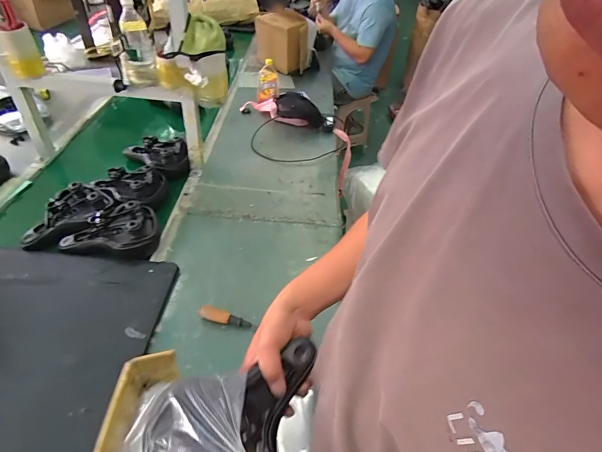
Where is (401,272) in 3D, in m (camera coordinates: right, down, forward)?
(0.073, 0.033, 0.264)

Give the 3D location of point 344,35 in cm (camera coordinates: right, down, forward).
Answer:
(26.7, -116.4, 223.5)

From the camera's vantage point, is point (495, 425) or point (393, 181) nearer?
point (495, 425)

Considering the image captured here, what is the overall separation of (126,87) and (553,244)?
119.8cm

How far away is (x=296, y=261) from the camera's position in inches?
40.98

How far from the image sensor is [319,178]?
52.50 inches

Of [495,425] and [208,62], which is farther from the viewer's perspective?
[208,62]

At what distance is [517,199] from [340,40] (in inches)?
93.13

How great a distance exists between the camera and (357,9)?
215.3 cm

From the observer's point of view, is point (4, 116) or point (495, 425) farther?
point (4, 116)

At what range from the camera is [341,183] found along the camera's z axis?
1653 millimetres

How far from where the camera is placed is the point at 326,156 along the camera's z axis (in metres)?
1.45

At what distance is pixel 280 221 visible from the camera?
3.808 feet

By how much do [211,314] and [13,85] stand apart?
98.9 centimetres

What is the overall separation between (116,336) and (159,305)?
4.41 inches

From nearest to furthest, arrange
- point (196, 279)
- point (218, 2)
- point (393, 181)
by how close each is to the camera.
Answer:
point (393, 181), point (196, 279), point (218, 2)

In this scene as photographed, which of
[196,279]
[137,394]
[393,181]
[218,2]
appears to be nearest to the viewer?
[393,181]

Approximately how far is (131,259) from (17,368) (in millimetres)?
342

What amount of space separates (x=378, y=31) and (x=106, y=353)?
215.3 cm

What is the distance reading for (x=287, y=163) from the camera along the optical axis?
4.569 feet

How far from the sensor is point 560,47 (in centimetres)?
9.0

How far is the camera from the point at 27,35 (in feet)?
3.44

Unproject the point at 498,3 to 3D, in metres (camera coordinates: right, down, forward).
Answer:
(0.137, -0.154, 0.254)
